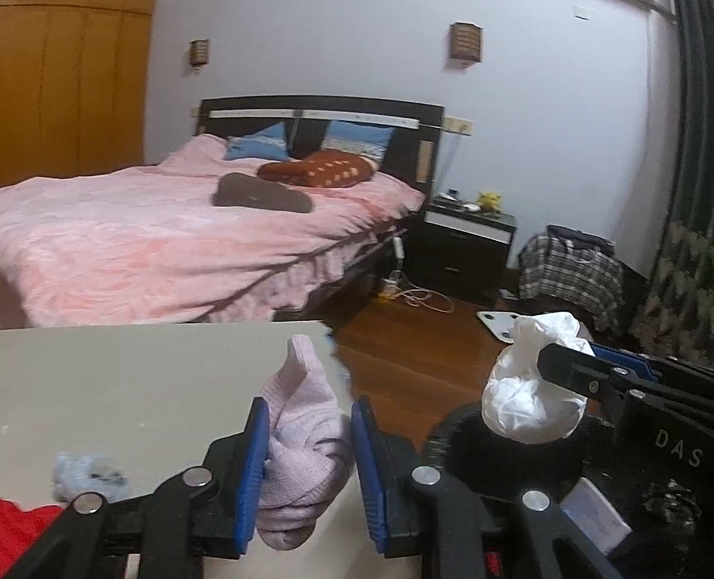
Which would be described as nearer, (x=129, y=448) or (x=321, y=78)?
(x=129, y=448)

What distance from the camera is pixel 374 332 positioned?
1.513 metres

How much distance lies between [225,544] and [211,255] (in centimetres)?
77.9

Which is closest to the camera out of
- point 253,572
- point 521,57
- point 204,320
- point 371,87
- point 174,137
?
point 253,572

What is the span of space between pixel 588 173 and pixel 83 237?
2329 mm

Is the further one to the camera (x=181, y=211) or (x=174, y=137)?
(x=174, y=137)

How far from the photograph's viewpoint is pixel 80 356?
1.154ft

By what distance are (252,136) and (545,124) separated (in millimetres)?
1872

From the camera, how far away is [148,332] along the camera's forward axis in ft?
1.406

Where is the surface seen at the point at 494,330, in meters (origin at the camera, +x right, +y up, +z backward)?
(0.655, -0.183, -1.646)

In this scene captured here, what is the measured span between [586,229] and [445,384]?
1418 millimetres

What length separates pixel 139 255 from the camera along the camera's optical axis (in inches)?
25.34

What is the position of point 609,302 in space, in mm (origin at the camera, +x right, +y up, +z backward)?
(1418, -47, -1698)

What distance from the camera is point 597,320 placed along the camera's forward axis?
1734mm

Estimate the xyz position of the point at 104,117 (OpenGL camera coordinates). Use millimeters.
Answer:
(-2183, 1612, -2444)

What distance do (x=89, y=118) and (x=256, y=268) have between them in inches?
113.83

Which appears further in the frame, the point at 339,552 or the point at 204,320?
the point at 204,320

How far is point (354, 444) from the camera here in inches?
4.25

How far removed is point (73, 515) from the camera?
5.0cm

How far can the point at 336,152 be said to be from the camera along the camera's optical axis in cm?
193.9

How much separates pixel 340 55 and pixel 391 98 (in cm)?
47.8

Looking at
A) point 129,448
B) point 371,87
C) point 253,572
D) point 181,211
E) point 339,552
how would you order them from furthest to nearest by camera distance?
point 371,87, point 181,211, point 129,448, point 339,552, point 253,572

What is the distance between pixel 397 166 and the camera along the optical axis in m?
2.105
